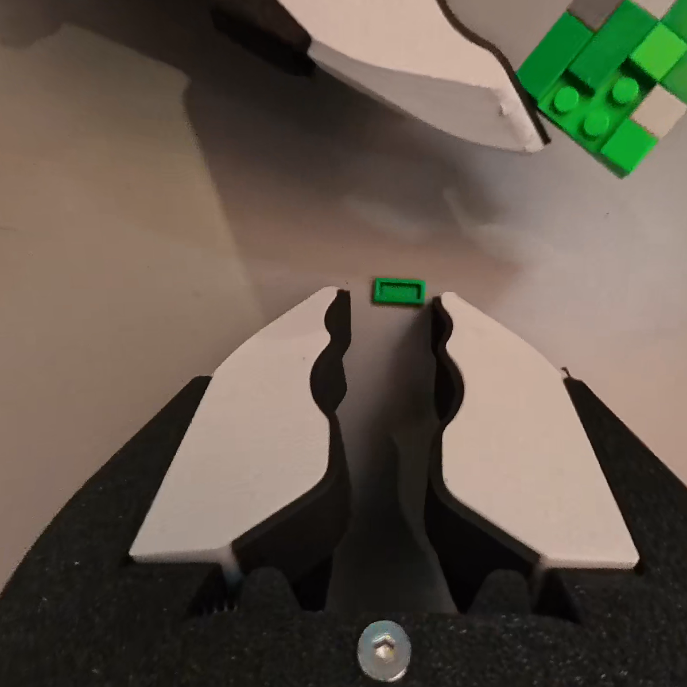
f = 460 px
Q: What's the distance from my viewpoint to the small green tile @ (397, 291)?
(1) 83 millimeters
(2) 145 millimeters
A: 2
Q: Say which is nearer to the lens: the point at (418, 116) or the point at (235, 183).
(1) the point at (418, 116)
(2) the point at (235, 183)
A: 1
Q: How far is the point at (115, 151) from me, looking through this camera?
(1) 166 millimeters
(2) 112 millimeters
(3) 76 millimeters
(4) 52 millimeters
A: 1
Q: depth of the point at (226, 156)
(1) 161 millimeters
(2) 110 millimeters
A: 1
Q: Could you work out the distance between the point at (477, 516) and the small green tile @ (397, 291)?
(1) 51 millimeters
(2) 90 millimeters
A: 2
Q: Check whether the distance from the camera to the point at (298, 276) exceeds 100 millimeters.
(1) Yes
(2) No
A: 1
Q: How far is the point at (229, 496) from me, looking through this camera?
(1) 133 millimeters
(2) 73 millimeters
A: 2
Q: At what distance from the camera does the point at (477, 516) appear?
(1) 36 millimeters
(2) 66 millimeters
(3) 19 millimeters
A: 2
